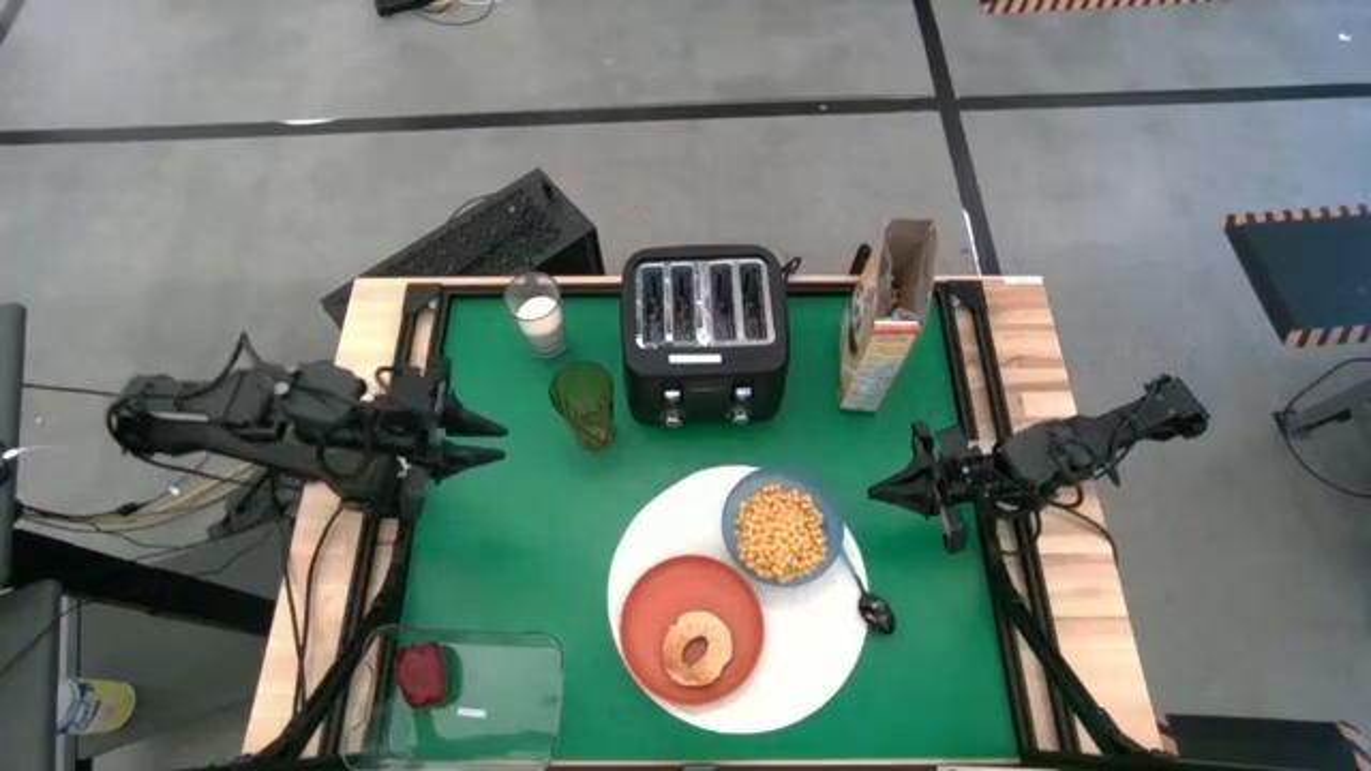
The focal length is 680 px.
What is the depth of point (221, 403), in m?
0.711
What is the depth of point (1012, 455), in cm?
78.1
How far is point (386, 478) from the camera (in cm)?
92.3
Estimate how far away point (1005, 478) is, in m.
0.838
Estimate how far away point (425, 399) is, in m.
0.698
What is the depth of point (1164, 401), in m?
0.882
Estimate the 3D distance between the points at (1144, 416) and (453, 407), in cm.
85.4
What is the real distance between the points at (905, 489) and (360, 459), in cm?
71.3
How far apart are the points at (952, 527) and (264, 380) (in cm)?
77.0
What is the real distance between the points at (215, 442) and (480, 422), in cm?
36.6
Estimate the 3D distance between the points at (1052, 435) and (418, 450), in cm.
70.7
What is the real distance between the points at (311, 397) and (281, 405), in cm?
7.1
